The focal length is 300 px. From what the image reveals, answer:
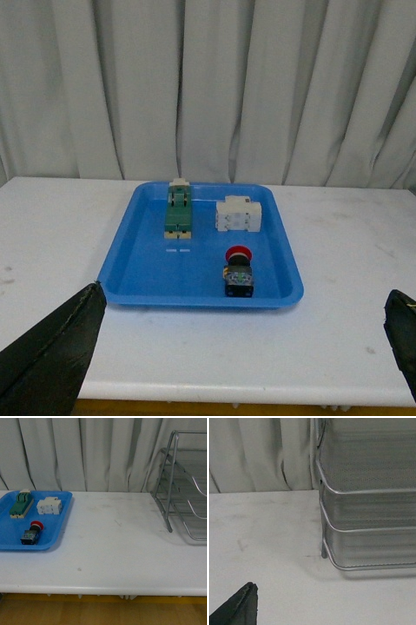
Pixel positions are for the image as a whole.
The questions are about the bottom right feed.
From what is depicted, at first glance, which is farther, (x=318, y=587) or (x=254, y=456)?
(x=254, y=456)

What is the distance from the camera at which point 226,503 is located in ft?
2.451

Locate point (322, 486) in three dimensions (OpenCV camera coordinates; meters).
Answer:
(0.014, -0.048, 0.412)

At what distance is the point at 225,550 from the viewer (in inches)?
23.06

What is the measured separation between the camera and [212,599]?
480 millimetres

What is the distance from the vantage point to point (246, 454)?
2.306ft

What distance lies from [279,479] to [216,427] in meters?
0.178

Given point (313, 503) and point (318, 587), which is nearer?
point (318, 587)

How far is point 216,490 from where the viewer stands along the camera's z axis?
787mm

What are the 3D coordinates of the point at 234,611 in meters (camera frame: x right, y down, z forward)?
(-0.023, 0.026, 0.090)

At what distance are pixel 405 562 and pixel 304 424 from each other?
1.189 ft

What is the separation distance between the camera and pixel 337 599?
0.449 m

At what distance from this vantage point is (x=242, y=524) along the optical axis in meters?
0.656

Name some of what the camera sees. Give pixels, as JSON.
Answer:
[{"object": "rack", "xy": [403, 482]}]

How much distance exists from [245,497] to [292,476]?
0.136 m

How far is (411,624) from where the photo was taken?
39.6cm

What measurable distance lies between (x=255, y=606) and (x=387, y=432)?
63.0 cm

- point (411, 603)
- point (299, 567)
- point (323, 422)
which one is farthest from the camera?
point (323, 422)
